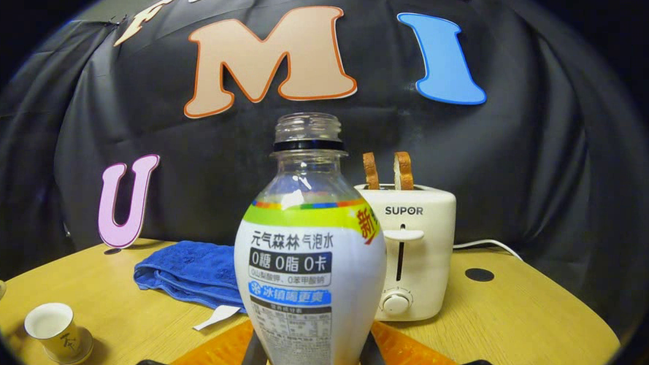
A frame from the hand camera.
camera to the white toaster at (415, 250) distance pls Roughly 20.7 cm from the viewpoint.
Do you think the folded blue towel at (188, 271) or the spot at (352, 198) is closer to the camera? Closer: the spot at (352, 198)
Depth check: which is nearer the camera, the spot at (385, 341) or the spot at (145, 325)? That would be the spot at (385, 341).
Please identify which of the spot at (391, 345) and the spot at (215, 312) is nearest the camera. It looks like the spot at (391, 345) is nearer.
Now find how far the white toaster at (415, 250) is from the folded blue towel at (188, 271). Roughly 33.0 cm.
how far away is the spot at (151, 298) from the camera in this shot About 24.3 cm from the camera.
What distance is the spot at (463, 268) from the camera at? Somewhere near 35.6 cm.
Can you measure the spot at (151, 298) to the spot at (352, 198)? I'd say 37.1 cm.
